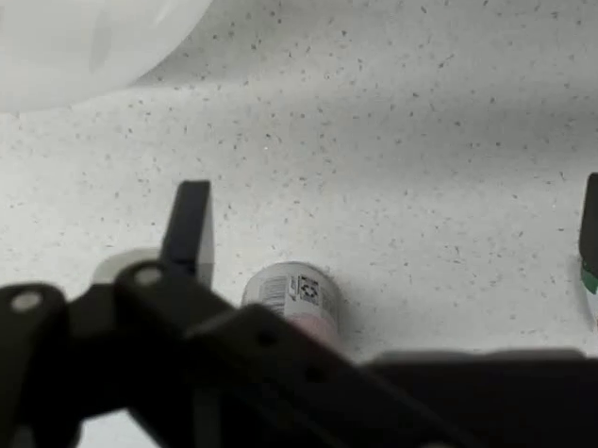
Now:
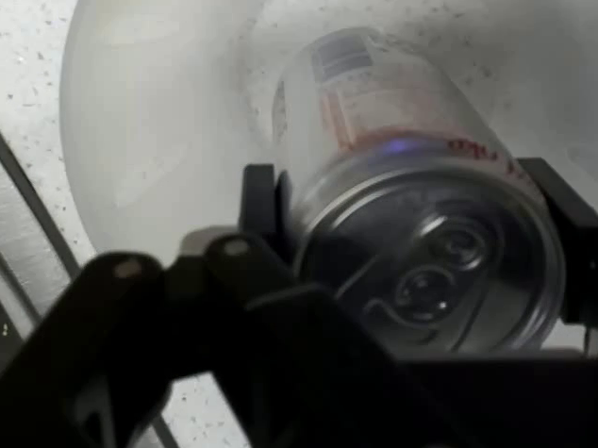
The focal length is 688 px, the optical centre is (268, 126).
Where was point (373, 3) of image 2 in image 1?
out of view
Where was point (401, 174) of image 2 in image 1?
out of view
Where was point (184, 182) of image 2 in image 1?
out of view
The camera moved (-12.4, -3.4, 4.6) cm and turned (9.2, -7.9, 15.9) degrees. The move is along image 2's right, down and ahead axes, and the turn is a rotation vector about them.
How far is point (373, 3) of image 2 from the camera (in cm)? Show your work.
Same point in image 1: out of view, so can't triangulate
Depth by eye ~ 27.6 cm
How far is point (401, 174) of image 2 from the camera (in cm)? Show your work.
Same point in image 1: out of view, so can't triangulate
Depth by eye ~ 13.3 cm
